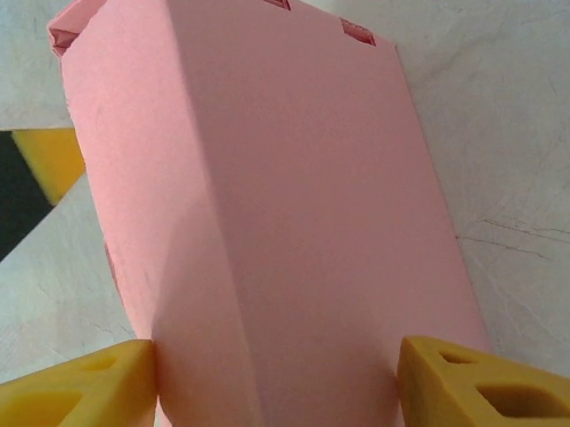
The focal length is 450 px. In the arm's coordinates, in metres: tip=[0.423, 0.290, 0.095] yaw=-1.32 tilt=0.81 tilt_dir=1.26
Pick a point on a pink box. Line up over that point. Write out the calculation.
Pink box: pixel (277, 227)
Spot straight below the gripper: (277, 363)
Error right in the picture ≈ 0.004 m
Error up in the picture ≈ 0.029 m
Picture right, in the arm's axes = (cos(yaw), sin(yaw)) = (cos(-1.32), sin(-1.32)) = (0.248, -0.969)
Picture up, in the arm's axes = (-sin(yaw), cos(yaw)) = (0.969, 0.248)
Move = error right · picture right + error up · picture up = 0.004 · (0.248, -0.969) + 0.029 · (0.969, 0.248) = (0.029, 0.003) m
New position = tip + move = (0.423, 0.290) + (0.029, 0.003) = (0.452, 0.293) m
Length of the move = √(0.029² + 0.003²) = 0.029 m
Lined up before the move (within 0.02 m)? 0.029 ≥ 0.02, so no
